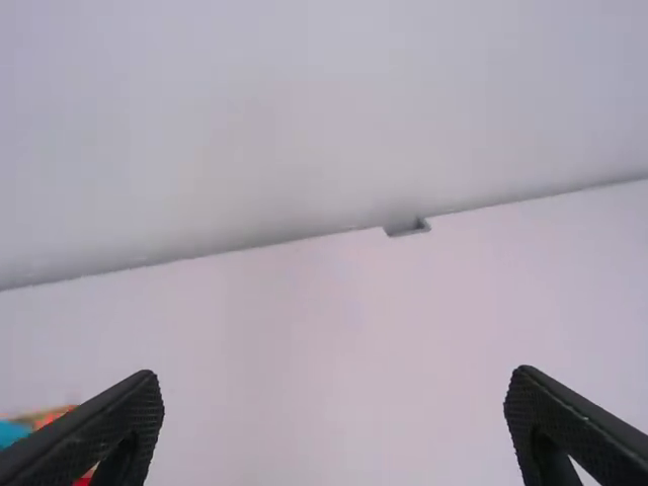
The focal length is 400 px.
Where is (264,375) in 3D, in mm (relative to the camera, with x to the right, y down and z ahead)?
(-70, 133, 408)

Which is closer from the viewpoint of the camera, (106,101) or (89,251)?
(106,101)

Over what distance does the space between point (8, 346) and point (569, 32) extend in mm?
766

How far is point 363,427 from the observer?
0.365 meters

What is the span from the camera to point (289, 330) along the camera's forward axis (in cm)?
45.1

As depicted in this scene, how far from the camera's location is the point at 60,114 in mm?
418

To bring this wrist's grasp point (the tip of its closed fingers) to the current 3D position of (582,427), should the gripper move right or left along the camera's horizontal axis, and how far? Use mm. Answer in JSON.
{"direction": "right", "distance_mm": 42}

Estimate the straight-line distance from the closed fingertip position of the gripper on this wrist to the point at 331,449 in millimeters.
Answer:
296

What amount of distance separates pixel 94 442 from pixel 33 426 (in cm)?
39.7

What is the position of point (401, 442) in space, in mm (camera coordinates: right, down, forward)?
(62, 177, 354)

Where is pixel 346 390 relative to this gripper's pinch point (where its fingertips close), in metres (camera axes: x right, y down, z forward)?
(0.014, 0.109, 0.299)

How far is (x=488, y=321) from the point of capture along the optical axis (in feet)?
1.486

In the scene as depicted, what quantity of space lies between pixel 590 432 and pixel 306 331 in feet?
1.301

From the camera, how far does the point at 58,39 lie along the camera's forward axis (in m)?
0.377

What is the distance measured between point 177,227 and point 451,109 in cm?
40.1

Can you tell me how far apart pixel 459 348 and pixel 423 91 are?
31.6 centimetres

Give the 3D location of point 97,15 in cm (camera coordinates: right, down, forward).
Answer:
(-22.5, -22.1, 37.4)

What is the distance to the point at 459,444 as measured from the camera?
35.1cm

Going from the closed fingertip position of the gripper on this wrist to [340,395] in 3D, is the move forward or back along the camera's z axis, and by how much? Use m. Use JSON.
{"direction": "forward", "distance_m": 0.295}

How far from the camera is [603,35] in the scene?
504 mm

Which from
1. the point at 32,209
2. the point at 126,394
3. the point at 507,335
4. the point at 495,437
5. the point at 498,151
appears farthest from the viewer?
the point at 498,151

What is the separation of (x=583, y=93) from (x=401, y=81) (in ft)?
0.921

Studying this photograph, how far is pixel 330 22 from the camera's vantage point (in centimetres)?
42.2

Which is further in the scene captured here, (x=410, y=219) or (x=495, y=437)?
(x=410, y=219)

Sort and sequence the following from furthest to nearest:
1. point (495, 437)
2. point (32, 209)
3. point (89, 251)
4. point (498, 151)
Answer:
point (498, 151) > point (89, 251) > point (32, 209) > point (495, 437)

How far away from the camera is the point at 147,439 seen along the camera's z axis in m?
0.088

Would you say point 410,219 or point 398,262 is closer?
point 398,262
